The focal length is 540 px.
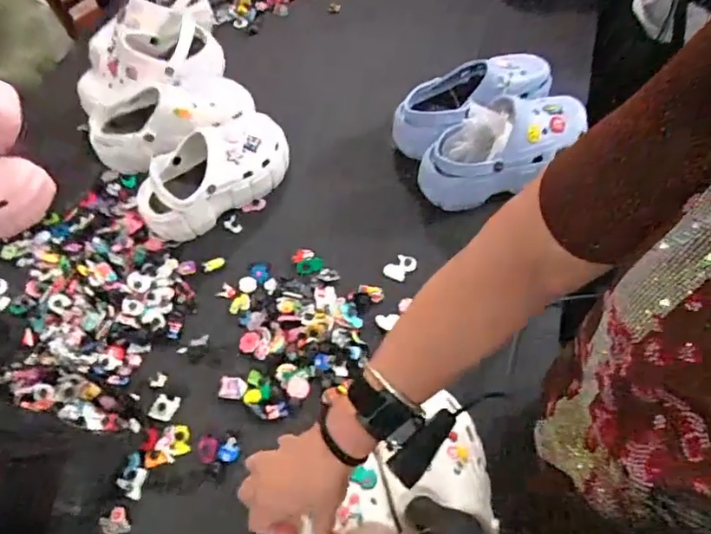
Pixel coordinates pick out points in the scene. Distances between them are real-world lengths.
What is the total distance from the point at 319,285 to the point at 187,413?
235mm

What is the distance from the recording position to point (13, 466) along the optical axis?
604 millimetres

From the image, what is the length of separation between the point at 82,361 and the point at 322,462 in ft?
1.35

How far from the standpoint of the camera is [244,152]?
2.593ft

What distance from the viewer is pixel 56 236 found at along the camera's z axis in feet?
2.69

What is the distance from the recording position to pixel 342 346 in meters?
0.69

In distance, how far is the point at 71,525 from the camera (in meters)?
0.59

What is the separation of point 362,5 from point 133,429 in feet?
3.12

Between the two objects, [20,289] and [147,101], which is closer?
[20,289]

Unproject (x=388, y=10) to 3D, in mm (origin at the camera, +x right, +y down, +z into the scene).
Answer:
(73, -557, 1175)

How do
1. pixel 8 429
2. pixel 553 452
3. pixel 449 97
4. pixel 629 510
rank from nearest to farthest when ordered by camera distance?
pixel 629 510, pixel 553 452, pixel 8 429, pixel 449 97

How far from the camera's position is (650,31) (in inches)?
45.98

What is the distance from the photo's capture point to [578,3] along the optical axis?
1.16 metres

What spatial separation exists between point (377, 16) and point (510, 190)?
0.62m

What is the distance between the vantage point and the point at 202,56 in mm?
893

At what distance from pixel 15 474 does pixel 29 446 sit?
0.101ft

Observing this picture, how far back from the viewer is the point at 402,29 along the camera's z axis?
121.7 centimetres

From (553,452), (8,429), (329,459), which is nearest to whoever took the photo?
(553,452)

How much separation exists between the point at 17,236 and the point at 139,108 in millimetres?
271

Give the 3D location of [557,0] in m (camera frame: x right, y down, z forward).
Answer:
(0.415, -0.547, 1.109)

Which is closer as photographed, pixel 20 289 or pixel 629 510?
pixel 629 510

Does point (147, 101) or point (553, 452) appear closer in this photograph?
point (553, 452)

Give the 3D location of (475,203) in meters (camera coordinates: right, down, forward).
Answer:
(0.174, -0.092, 0.783)
